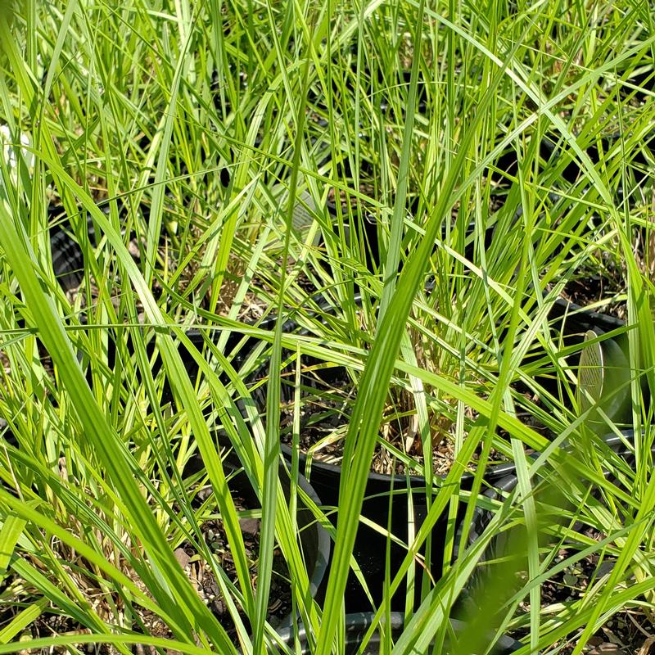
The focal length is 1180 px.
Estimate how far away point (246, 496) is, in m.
0.724
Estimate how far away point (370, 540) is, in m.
0.728
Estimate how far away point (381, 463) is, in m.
0.726
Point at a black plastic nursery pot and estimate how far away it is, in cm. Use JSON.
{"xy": [377, 512], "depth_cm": 71.8}
